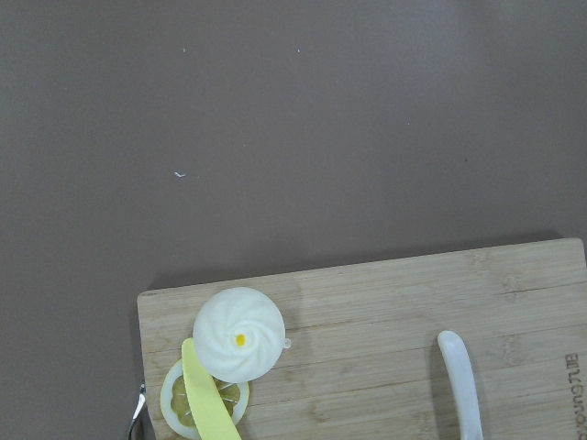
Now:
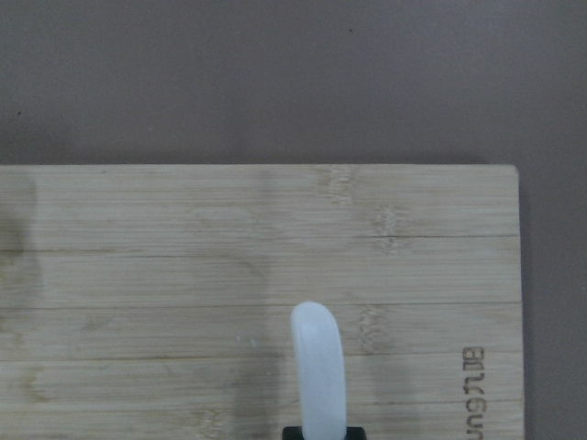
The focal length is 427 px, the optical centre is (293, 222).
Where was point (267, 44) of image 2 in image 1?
[416, 175]
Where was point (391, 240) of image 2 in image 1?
[515, 294]
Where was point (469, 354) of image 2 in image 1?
[569, 358]
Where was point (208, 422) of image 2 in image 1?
[422, 420]
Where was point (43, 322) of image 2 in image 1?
[316, 371]
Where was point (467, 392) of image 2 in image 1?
[571, 382]
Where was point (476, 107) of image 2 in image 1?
[548, 201]
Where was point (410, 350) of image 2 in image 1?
[535, 360]
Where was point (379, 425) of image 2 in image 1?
[522, 409]
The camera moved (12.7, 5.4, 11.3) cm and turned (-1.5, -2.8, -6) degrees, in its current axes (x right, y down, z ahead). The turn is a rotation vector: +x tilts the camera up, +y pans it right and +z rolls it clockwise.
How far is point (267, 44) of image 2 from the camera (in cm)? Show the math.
Match in image 1: (416, 175)
Lens distortion: small
Corrected for the turn = (416, 175) rotated by (1.5, 2.8, 6) degrees = (444, 177)
Parallax in x = 444 − 267 = 177 px
Pixels from centre = 444 − 293 = 151 px
Depth = (focal length × move right − pixels from centre × move ahead) / parallax = (427 × 12.7 − 151 × 11.3) / 177 = (5422.9 − 1706.3) / 177 = 3716.6 / 177 = 21.0 cm
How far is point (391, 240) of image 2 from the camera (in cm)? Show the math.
Match in image 1: (515, 294)
Lens distortion: small
Corrected for the turn = (515, 294) rotated by (1.5, 2.8, 6) degrees = (533, 309)
Parallax in x = 533 − 391 = 142 px
Pixels from centre = 533 − 293 = 240 px
Depth = (focal length × move right − pixels from centre × move ahead) / parallax = (427 × 12.7 − 240 × 11.3) / 142 = (5422.9 − 2712) / 142 = 2710.9 / 142 = 19.1 cm
